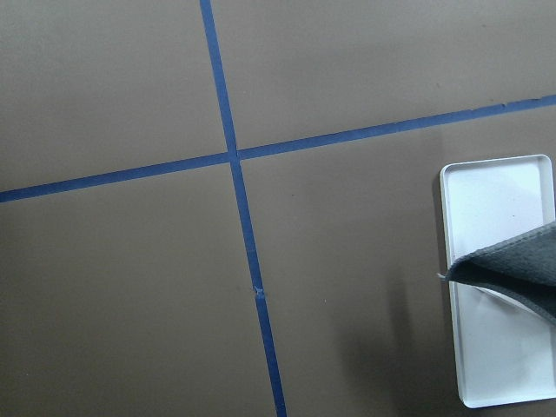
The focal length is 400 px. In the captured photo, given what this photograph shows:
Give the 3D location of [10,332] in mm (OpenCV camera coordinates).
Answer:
(-268, 122, 403)

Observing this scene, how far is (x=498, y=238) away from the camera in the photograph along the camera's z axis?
1.295 feet

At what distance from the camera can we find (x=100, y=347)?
0.403 metres

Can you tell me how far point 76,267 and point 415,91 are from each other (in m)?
0.373

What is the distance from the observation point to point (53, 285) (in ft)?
1.313

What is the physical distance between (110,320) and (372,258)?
0.266 m

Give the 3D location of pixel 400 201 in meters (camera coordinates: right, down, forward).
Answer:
(0.119, -0.010, 0.394)

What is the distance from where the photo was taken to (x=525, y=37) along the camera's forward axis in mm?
386

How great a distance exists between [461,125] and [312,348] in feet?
0.862

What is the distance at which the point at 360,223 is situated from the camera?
1.298 feet

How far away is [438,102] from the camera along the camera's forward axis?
39.0 cm

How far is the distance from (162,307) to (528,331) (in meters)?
0.364

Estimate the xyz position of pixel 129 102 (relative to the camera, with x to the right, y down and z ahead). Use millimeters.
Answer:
(-144, -105, 391)

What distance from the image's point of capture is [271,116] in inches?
15.40

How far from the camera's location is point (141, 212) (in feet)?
1.299

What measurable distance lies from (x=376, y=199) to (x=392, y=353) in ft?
0.505

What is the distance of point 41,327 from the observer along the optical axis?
0.402 meters

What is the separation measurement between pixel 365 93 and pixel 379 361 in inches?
10.41
